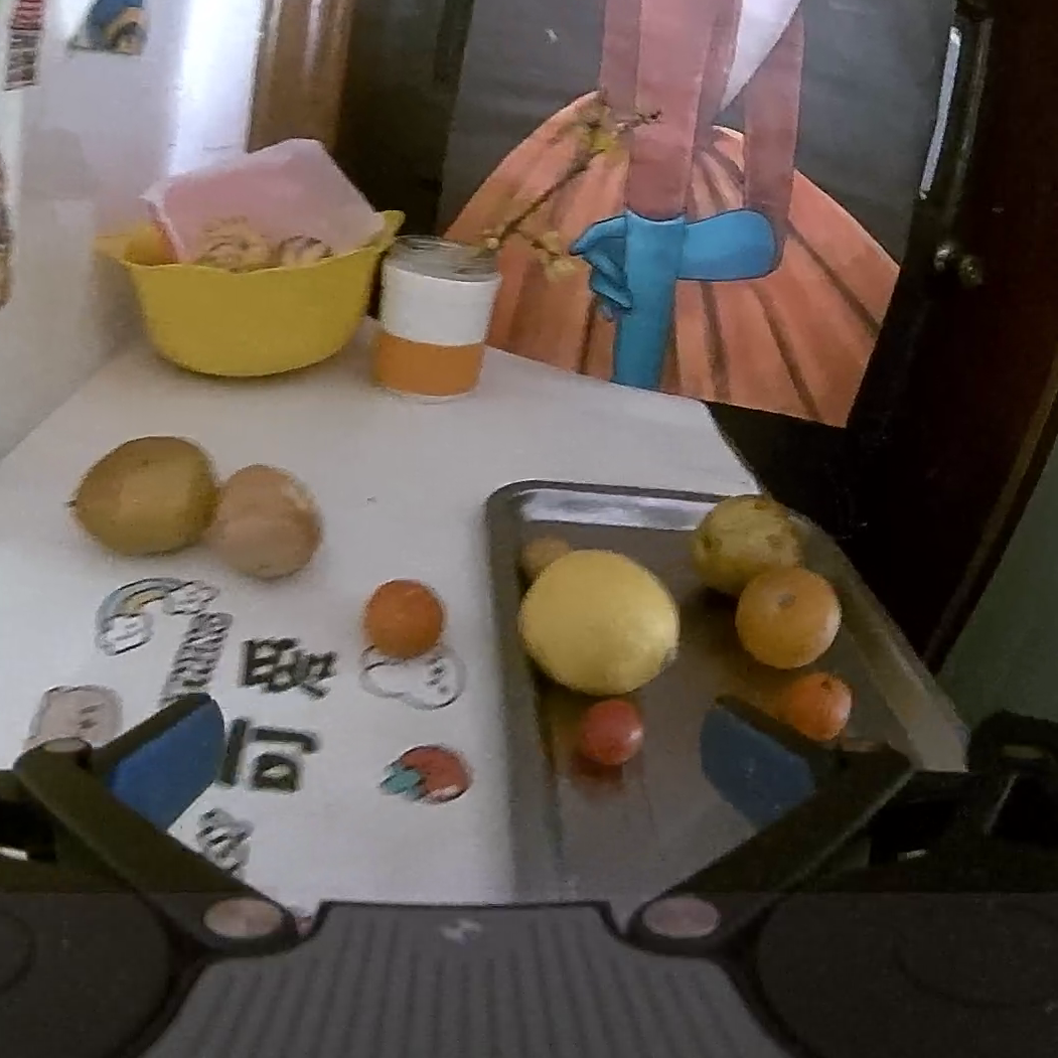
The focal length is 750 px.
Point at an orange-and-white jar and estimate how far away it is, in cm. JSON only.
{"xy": [431, 321], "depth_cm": 50.4}
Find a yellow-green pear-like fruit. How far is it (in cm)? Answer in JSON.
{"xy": [742, 543], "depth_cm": 34.0}
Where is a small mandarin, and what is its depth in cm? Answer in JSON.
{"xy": [815, 706], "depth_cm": 27.3}
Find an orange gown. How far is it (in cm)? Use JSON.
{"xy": [687, 125], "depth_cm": 75.1}
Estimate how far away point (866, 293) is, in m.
0.850
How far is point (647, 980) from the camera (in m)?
0.051
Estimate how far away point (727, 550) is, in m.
0.343
